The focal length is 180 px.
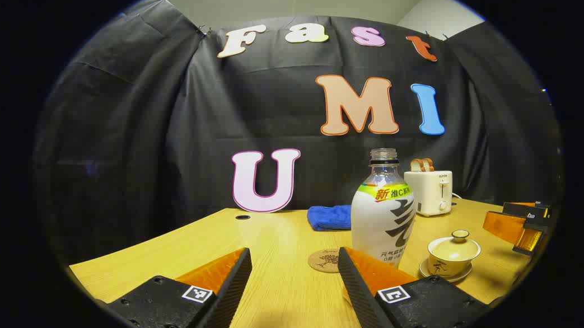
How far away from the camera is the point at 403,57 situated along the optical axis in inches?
26.78

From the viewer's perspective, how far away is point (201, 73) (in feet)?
2.34

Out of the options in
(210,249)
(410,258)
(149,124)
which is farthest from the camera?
(149,124)

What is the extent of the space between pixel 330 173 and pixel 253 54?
773 mm

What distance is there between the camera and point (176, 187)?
2.152 ft

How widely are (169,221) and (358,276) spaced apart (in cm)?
87.0

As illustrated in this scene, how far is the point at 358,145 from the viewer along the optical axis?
0.70m

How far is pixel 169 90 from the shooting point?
0.63m

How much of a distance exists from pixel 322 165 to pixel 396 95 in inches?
20.56

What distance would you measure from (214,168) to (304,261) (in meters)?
0.59

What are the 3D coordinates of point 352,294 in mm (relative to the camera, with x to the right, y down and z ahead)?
(36, 89, 75)

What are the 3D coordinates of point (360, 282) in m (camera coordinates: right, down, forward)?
(0.038, 0.073, 0.072)

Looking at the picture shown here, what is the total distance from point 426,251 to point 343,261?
0.900 feet

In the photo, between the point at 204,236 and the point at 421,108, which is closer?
the point at 204,236

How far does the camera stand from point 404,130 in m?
0.67

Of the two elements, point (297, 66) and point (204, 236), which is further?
point (297, 66)

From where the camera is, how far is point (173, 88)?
64.8 centimetres

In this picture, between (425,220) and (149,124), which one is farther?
(149,124)

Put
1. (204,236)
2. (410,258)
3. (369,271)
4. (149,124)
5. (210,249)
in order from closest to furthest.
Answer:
(369,271) → (410,258) → (210,249) → (204,236) → (149,124)

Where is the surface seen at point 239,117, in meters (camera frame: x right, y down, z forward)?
(-0.226, -0.232, 0.733)

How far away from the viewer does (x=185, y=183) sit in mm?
665

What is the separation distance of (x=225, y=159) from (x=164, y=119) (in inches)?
14.37

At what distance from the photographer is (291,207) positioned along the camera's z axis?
0.70 m
